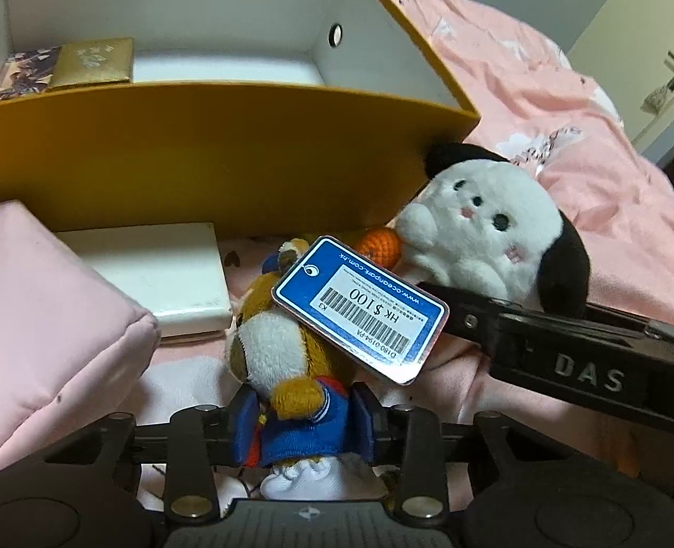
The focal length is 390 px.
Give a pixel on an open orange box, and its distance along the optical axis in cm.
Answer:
(181, 166), 15.7 cm

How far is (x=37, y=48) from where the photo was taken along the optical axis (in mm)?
210

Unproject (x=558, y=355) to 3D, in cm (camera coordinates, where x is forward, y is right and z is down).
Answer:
(11.6, 7.5, 2.7)

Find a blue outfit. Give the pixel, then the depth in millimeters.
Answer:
[307, 435], 115 millimeters

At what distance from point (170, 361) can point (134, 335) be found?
6.9 centimetres

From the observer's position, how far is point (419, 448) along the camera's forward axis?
7.9 centimetres

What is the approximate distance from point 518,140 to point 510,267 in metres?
0.380

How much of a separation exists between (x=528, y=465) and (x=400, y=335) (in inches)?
2.54

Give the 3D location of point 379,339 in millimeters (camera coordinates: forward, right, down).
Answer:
(122, 14, 20)

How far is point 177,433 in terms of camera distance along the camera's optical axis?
0.261 feet

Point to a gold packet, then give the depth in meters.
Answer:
(94, 64), 0.200 meters

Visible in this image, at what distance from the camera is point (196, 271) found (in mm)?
183

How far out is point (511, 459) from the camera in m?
0.068

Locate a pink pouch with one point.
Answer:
(12,325)

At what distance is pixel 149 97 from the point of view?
0.384 ft

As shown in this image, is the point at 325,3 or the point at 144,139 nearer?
the point at 144,139

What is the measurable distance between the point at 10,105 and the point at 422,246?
0.548ft

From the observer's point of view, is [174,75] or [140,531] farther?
[174,75]

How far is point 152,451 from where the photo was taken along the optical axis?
0.258ft

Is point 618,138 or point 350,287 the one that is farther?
point 618,138

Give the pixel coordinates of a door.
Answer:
(650, 50)

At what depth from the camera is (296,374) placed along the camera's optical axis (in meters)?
0.118

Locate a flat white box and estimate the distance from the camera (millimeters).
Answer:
(159, 272), 175 millimeters
